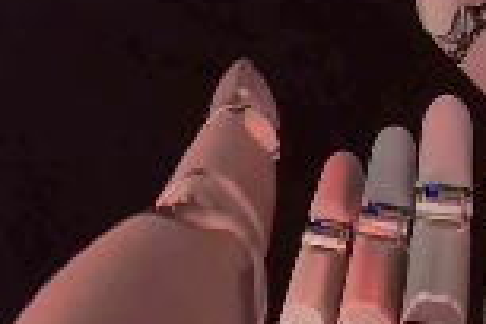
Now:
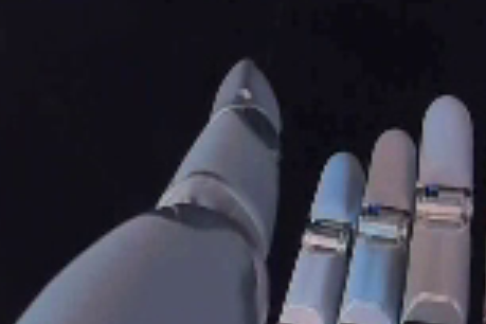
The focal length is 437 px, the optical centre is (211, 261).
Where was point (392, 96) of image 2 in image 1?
[388, 94]
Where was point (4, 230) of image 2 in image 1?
[0, 218]
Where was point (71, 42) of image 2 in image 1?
[68, 34]
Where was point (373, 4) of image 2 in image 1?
[367, 3]
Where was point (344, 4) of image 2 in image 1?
[339, 2]
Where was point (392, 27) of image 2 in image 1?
[386, 25]
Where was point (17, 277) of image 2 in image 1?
[12, 266]
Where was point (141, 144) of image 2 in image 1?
[136, 136]
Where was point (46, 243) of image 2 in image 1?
[41, 231]
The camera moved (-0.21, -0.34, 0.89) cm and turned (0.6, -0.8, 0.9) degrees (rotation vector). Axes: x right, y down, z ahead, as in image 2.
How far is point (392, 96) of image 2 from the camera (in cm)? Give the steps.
Match in image 1: (388, 94)
Lens distortion: too large to triangulate
Estimated depth: about 58.1 cm
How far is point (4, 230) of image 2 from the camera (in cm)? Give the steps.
Match in image 1: (0, 218)
Lens distortion: too large to triangulate
Estimated depth: about 69.0 cm
